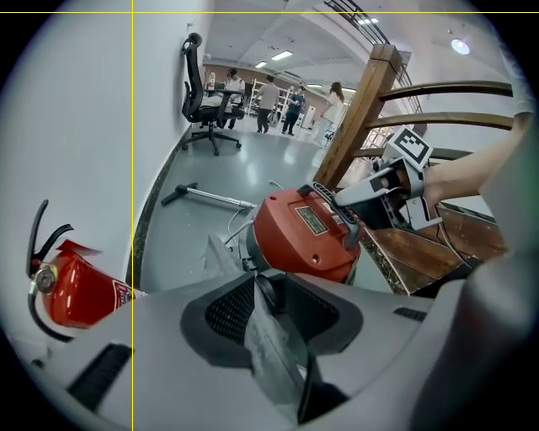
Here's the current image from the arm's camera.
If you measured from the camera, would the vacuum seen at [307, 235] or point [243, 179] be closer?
The vacuum seen at [307, 235].
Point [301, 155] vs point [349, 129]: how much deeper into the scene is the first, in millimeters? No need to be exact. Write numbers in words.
One thousand two hundred ninety-two millimetres.
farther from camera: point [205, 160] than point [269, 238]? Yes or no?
Yes.
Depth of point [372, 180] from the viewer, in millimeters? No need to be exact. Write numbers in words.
One hundred forty-seven millimetres.
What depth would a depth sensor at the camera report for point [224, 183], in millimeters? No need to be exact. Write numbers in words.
Nine hundred twenty-three millimetres.
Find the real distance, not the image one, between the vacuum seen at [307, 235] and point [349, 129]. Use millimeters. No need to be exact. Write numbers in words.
Nine hundred twenty-three millimetres.
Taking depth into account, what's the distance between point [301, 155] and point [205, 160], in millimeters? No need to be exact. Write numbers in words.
One thousand five hundred eighteen millimetres.
